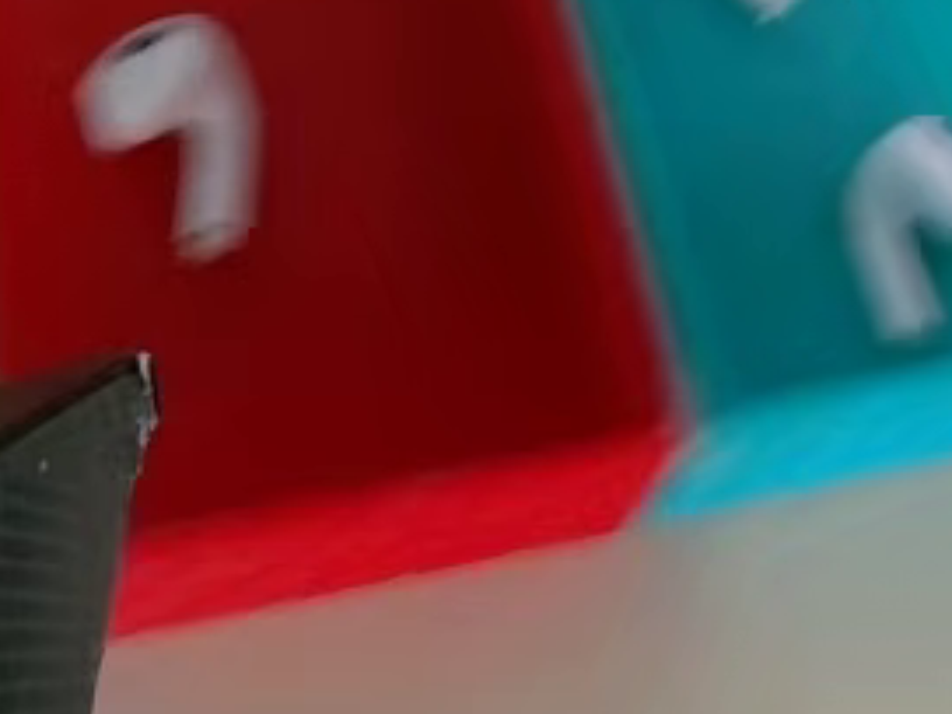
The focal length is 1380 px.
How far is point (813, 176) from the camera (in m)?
0.230
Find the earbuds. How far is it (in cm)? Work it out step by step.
Position in the image: (166, 110)
Endpoints: (115, 42), (256, 198)
Size in the image = √((256 - 115)² + (198 - 42)²) = 210 px
Real size ≈ 3.4 cm
Distance from the camera = focal length × real size / size in the image = 1380 × 3.4 / 210 = 22.3 cm
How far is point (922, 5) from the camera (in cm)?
25.0
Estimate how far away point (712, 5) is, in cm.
24.4
